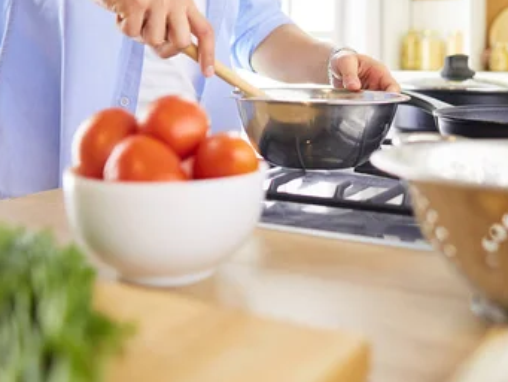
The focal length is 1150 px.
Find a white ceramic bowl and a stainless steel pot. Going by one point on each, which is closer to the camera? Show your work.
White ceramic bowl: pixel (163, 224), depth ≈ 94.6 cm
Stainless steel pot: pixel (318, 126), depth ≈ 131.0 cm
Depths: 94.6 < 131.0
Closer to the camera: white ceramic bowl
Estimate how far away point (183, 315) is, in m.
0.87
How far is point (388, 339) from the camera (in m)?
0.89
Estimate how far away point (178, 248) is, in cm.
95.6
